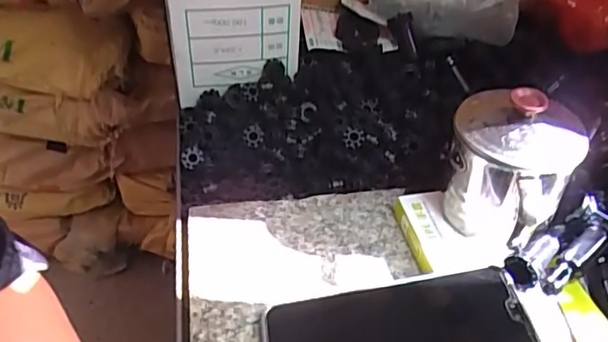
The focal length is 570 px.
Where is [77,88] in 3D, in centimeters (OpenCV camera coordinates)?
(-42.3, -15.4, 106.5)

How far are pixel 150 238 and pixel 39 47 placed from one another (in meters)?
0.546

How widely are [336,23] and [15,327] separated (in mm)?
400

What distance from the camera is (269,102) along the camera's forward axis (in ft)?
1.743

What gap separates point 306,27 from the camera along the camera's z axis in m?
0.567

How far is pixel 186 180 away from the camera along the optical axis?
49.0 cm

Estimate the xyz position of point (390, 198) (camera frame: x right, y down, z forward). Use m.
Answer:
(0.070, 0.023, 0.463)

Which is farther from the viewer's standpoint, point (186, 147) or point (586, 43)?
point (586, 43)

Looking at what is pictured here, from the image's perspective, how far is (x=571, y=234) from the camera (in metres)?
0.391

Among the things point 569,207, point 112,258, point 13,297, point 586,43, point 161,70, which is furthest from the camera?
point 112,258

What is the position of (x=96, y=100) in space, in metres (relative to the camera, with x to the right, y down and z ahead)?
(-0.379, -0.128, 1.039)

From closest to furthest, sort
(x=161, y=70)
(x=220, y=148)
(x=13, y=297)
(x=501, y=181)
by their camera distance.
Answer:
(x=13, y=297), (x=501, y=181), (x=220, y=148), (x=161, y=70)

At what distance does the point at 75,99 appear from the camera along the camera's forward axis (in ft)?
3.572

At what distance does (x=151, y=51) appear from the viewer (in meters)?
1.102

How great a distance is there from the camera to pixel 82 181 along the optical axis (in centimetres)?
134.2

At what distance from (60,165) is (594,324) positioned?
3.963 feet

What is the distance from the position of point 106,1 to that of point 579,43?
0.777 m

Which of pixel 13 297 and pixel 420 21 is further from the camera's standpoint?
pixel 420 21

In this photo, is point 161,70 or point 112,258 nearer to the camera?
point 161,70

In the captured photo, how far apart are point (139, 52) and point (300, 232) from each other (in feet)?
2.653

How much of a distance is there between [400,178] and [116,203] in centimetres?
105.8

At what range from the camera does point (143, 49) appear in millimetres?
1112

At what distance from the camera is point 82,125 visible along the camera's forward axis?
1.146 meters
